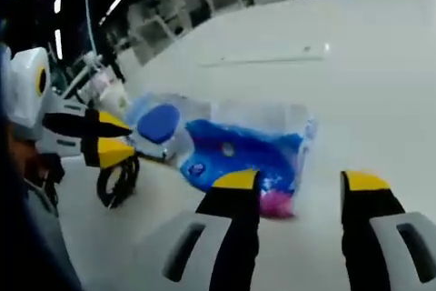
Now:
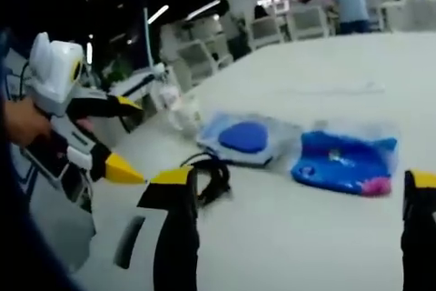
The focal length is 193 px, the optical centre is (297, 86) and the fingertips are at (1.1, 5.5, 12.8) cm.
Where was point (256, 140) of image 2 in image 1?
[165, 128]
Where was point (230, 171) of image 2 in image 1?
[139, 166]
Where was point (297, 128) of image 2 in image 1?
[205, 110]
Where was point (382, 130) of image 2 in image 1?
[286, 119]
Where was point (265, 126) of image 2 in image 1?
[178, 110]
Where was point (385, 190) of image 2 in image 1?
[287, 207]
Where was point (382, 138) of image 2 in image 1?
[282, 133]
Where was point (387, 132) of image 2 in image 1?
[293, 121]
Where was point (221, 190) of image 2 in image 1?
[131, 189]
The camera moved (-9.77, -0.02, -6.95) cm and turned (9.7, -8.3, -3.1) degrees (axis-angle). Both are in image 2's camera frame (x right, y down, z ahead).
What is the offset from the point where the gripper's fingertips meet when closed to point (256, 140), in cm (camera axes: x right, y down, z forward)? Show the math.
Same point in image 1: (165, 128)
Lens distortion: too large to triangulate
Depth by eye: about 32.0 cm
Right of the camera: about -7.0 cm
Down from the camera: about 9.3 cm
Offset = (right, down, depth) - fingertips = (-7.0, 9.3, 32.0) - (1.1, 5.5, 12.8) = (-8.1, 3.8, 19.2) cm
Would the fingertips close on that exact spot? no
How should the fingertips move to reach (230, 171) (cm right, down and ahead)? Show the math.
Same point in image 1: (139, 166)
Lens distortion: too large to triangulate
Depth by eye: about 27.5 cm
Right of the camera: about -10.7 cm
Down from the camera: about 13.5 cm
Offset = (right, down, depth) - fingertips = (-10.7, 13.5, 27.5) - (1.1, 5.5, 12.8) = (-11.8, 8.0, 14.7) cm
Would the fingertips close on that exact spot? no
